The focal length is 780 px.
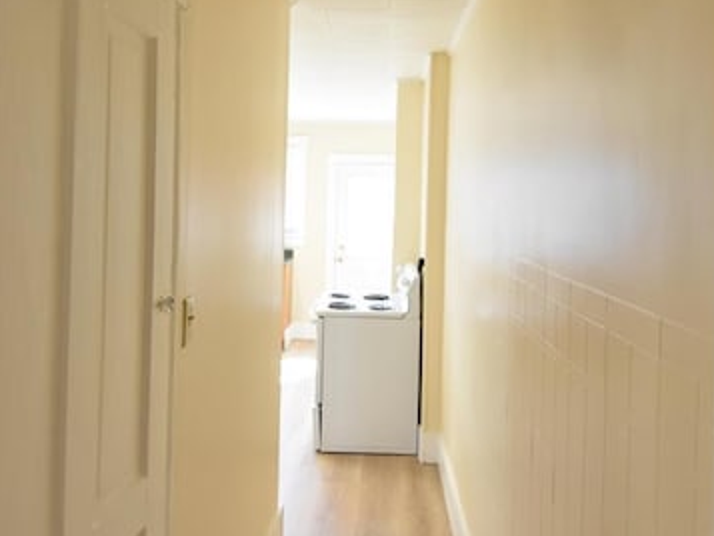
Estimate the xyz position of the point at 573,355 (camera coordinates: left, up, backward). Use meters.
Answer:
(-0.43, -0.17, -1.56)

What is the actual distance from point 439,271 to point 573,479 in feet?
9.83

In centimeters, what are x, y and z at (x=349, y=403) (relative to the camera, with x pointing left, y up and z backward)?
(5, -80, -470)

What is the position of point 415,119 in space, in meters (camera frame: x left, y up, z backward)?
(-0.40, 1.04, -5.36)

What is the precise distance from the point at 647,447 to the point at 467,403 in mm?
2258

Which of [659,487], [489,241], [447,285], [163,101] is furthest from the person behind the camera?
[447,285]

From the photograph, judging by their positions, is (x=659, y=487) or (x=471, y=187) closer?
(x=659, y=487)

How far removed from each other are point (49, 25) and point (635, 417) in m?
1.00

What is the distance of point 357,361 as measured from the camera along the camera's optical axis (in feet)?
15.2

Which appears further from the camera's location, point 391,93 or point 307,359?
point 307,359

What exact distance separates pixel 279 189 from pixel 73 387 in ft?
6.68

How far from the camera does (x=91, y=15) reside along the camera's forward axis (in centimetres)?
110

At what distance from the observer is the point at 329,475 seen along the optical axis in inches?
171

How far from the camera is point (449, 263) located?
4.23m

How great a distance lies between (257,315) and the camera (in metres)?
2.74

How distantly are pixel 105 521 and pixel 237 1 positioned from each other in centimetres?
148

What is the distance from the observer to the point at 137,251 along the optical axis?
1.37 metres

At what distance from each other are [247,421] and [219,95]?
3.68 feet

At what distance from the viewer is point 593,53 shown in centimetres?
141

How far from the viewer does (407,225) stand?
5.67 meters

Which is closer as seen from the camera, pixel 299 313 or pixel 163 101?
pixel 163 101

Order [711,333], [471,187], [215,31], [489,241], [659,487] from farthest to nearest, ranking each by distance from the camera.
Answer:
1. [471,187]
2. [489,241]
3. [215,31]
4. [659,487]
5. [711,333]

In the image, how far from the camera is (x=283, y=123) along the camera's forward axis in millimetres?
3153
